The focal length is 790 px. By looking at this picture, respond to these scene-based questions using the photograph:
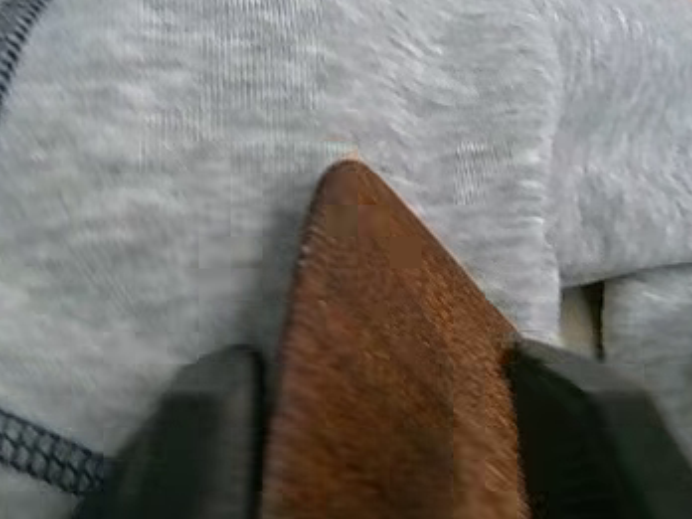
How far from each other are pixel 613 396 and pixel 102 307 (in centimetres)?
6.1

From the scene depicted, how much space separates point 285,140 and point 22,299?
0.045m

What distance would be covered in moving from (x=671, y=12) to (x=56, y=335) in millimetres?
186

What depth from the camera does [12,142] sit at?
103 millimetres

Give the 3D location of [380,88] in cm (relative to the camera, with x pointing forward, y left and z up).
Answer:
(13.5, -0.6, 2.8)

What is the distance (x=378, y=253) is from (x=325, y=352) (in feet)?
0.061

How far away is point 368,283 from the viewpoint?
99 millimetres

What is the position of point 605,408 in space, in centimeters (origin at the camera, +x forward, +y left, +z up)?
(7.9, -2.6, -1.5)

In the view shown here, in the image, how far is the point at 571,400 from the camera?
8.4 centimetres

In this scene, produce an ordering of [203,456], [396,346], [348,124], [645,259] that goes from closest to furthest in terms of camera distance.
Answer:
[203,456]
[396,346]
[348,124]
[645,259]

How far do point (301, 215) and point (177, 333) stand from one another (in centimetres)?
2.6

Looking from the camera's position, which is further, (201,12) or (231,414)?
(201,12)

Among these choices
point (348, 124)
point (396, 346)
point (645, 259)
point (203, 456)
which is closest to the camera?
point (203, 456)

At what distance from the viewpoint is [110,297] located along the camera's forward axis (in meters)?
0.099

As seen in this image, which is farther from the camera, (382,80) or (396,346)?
(382,80)

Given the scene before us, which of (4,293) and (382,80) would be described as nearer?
(4,293)

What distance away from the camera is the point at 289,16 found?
13.1 centimetres

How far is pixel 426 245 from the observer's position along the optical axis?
10.9 centimetres

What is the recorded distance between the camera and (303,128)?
12.2 centimetres

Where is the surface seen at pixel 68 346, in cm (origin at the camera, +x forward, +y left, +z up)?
(9.4, 3.4, -1.1)

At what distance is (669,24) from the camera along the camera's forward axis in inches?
8.39

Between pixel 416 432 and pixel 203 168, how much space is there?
48mm

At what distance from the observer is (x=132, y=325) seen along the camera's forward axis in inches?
3.89
